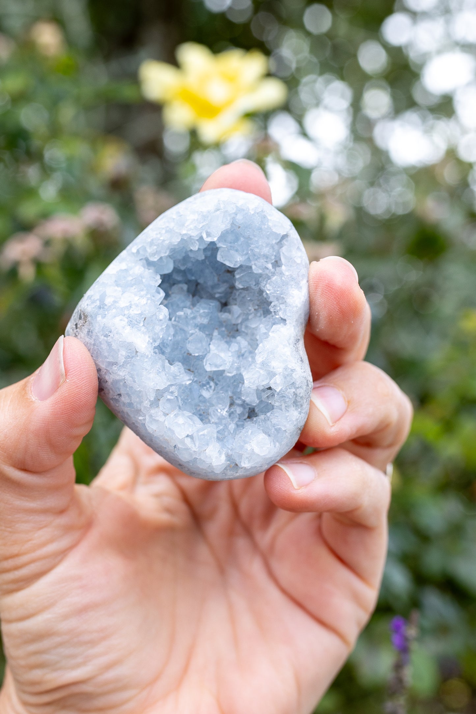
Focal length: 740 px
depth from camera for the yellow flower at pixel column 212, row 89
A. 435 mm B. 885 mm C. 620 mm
A.
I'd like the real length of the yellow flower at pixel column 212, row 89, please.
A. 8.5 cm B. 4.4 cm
A.
